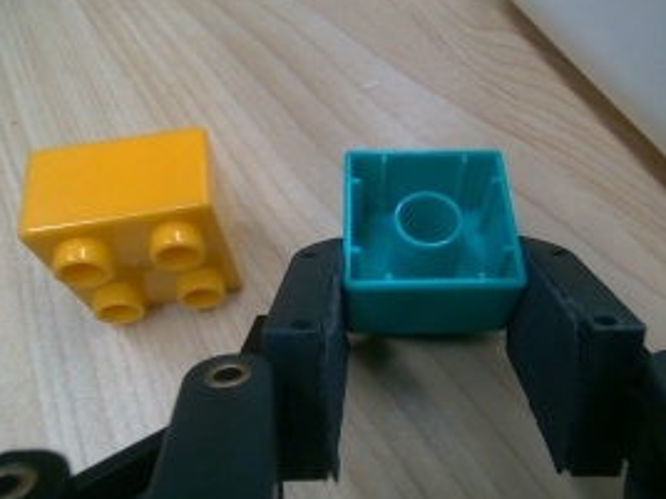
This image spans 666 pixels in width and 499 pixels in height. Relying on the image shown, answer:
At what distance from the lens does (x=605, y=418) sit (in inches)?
2.67

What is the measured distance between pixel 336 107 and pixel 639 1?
0.077 m

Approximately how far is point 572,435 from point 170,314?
0.083m

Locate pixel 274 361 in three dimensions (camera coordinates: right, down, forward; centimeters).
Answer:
(-0.7, 1.4, 6.9)

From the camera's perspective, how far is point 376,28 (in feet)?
0.543

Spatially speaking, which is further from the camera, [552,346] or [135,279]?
[135,279]

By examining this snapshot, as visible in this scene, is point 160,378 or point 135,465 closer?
point 135,465

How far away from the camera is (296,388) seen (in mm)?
69

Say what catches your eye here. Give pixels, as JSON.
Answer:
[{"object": "teal brick", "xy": [431, 242]}]

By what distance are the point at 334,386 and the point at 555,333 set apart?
0.031 m

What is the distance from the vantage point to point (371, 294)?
0.082 m

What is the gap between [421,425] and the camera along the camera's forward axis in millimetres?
103

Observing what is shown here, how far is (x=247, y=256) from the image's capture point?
0.125 meters

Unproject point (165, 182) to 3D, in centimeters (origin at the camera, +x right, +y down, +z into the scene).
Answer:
(-2.9, -1.2, 9.8)

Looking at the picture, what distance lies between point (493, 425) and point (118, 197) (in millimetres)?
81

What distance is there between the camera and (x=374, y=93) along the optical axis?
15.1 centimetres

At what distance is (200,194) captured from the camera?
0.315 feet

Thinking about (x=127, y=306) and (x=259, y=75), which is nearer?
(x=127, y=306)
